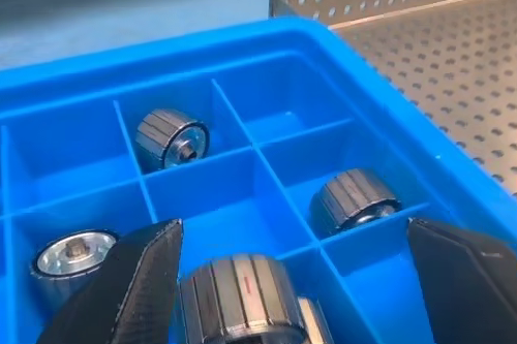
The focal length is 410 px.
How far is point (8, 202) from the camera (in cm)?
15.8
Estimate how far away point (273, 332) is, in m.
0.11
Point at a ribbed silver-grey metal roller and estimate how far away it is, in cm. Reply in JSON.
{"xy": [356, 198], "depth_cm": 16.5}
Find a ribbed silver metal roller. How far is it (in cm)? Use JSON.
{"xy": [241, 323], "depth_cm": 10.8}
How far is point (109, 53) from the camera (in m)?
0.19
